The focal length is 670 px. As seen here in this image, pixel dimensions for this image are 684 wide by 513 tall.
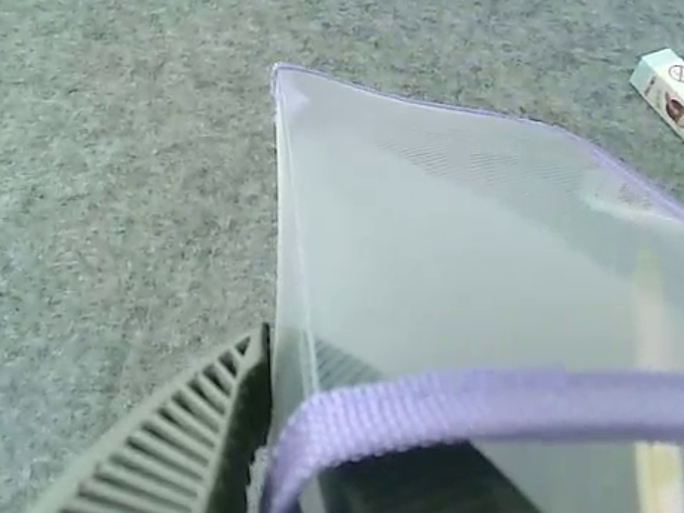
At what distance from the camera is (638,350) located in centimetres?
22.2

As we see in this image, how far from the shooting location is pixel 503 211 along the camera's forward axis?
247mm

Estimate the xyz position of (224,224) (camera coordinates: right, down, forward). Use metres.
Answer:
(-0.046, -0.012, 0.260)

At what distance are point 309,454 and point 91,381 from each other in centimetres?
15.3

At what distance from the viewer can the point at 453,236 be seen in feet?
0.773

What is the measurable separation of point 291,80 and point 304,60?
0.058 feet

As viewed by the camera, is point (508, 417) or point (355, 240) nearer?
point (508, 417)

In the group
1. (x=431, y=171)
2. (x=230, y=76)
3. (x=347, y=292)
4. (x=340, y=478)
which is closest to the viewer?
(x=340, y=478)

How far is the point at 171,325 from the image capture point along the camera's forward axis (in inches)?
9.34

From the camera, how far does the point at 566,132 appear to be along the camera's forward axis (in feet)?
0.955

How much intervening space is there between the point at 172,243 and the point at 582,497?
6.42 inches

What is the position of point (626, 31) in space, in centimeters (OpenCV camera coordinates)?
(14.0, -11.0, 33.0)

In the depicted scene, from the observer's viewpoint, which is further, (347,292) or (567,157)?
(567,157)

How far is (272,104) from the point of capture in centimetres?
29.5

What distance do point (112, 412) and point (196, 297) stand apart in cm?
4.9

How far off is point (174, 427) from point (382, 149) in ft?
0.562

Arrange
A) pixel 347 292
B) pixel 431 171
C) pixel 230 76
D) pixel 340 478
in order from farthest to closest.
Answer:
1. pixel 230 76
2. pixel 431 171
3. pixel 347 292
4. pixel 340 478

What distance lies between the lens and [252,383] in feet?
0.393

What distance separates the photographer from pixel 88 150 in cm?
27.7

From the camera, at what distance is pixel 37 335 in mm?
233

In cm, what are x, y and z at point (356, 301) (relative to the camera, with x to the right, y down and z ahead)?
(0.5, 1.5, 21.6)

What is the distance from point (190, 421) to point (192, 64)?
0.780 feet

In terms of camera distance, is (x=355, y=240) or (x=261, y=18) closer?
(x=355, y=240)
